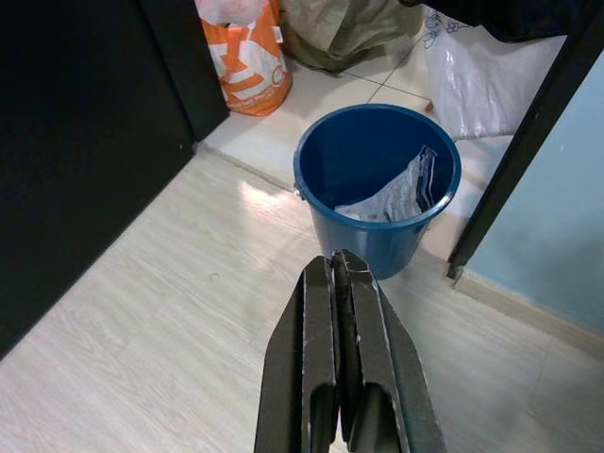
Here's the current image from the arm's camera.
| farther item, the white plastic bag at column 482, row 76 vs the spot at column 217, row 41 | The spot at column 217, row 41. |
| depth of the spot at column 507, row 17 | 623 mm. |
| the spot at column 272, row 267 depth value | 902 mm. |
| depth of the spot at column 424, row 321 | 808 mm. |
| camera depth of the spot at column 64, row 275 | 883 mm. |
| the spot at column 199, row 75 compared to the spot at column 141, row 327, nearer | The spot at column 141, row 327. |
